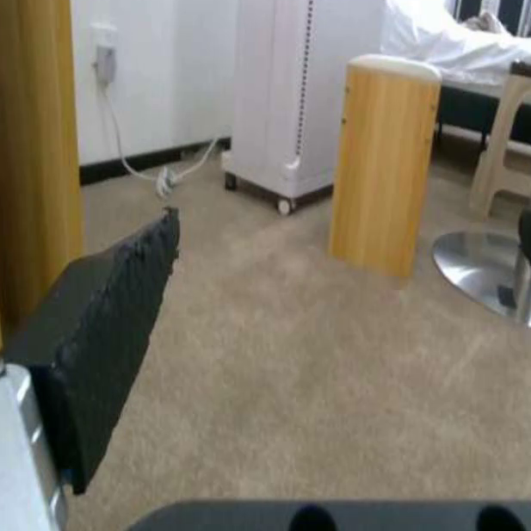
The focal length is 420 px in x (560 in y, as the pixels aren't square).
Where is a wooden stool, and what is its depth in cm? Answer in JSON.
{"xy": [385, 159], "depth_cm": 105.6}
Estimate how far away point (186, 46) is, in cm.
164.9
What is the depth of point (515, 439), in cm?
72.3
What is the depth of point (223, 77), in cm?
186.1
